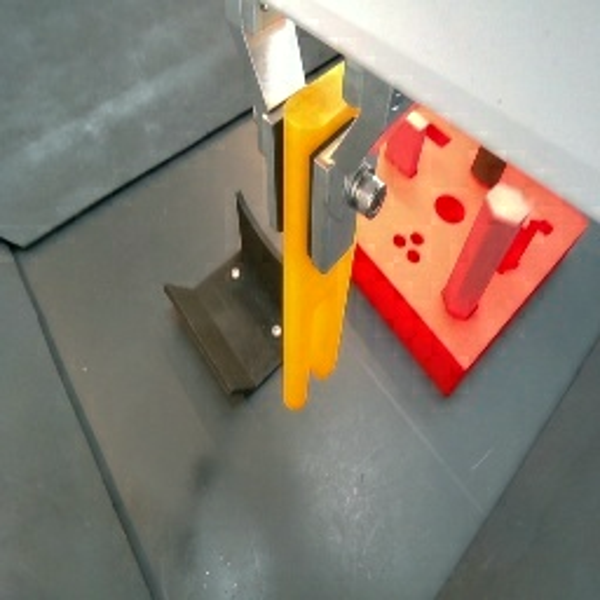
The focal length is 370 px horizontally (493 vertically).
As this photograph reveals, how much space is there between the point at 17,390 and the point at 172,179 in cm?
26.9

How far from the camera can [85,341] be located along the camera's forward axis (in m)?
0.40

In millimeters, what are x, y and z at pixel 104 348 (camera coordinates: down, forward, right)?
(39, 391, -203)

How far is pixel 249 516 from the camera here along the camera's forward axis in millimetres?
323

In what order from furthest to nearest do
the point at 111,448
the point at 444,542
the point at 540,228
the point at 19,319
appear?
the point at 540,228 > the point at 19,319 > the point at 111,448 > the point at 444,542

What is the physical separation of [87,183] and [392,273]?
0.39m

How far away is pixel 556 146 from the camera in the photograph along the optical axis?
0.07 m

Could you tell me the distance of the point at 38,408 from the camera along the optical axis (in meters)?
0.33

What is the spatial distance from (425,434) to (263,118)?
30.5 centimetres

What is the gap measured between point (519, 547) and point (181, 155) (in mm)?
512

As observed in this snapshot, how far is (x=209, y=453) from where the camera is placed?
0.35 m

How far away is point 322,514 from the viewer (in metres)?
0.32

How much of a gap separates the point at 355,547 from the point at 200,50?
51.7 cm

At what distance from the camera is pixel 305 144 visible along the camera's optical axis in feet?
0.39

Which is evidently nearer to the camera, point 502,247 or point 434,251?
point 502,247

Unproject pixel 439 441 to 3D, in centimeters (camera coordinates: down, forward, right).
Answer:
(10.3, 35.3, 14.2)

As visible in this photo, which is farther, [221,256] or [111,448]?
[221,256]

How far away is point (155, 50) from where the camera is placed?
501mm

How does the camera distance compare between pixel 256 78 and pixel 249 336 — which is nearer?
pixel 256 78

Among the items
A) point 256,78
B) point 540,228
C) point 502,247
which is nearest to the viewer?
point 256,78

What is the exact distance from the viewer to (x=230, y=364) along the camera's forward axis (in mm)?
365

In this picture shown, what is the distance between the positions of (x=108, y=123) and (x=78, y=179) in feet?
0.23

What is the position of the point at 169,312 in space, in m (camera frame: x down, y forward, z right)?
(0.011, 0.412, -0.139)
